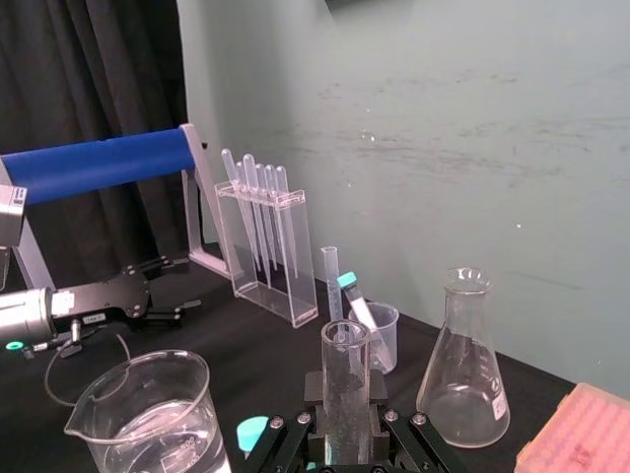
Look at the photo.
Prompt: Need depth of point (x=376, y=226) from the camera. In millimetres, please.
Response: 924

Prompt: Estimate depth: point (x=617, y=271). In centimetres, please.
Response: 56.9

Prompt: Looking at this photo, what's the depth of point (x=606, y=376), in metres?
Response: 0.626

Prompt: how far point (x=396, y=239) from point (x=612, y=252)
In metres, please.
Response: 0.408

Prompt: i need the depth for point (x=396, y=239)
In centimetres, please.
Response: 88.9

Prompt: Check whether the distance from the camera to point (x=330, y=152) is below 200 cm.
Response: Yep

